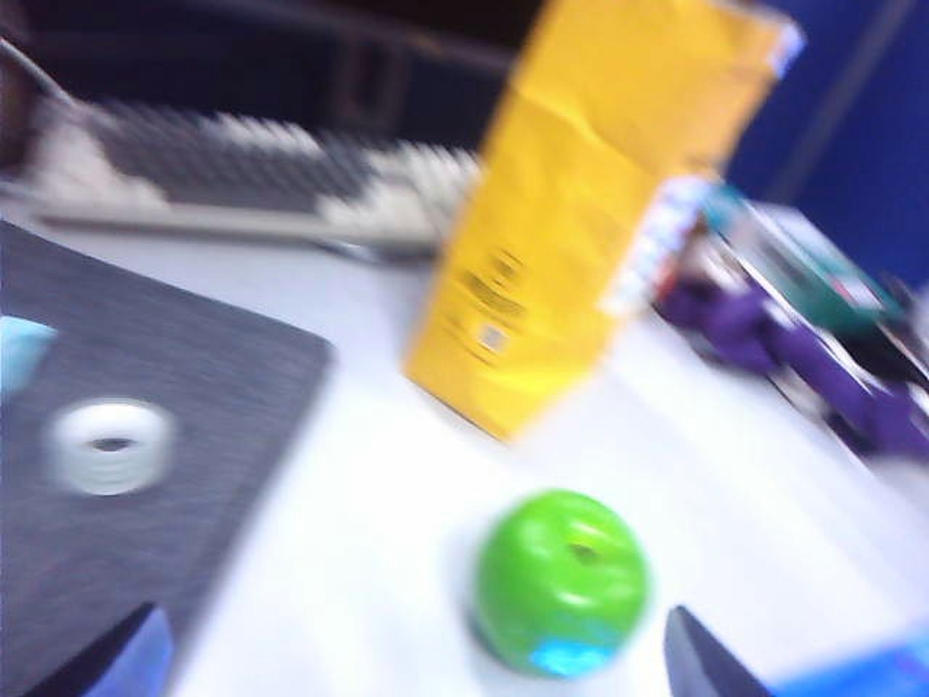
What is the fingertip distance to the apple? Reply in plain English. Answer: Roughly 19.0 centimetres.
